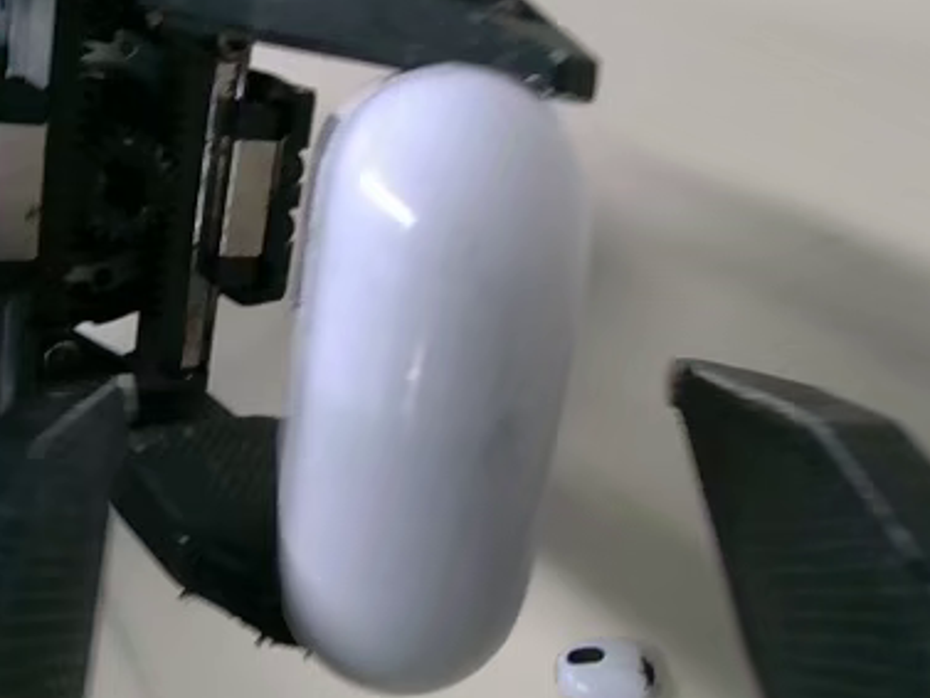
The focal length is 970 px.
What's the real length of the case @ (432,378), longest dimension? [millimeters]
It's about 54 mm long.
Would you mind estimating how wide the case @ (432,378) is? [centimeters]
I'd put it at 2.3 cm.
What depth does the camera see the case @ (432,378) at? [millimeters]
Maybe 73 mm.
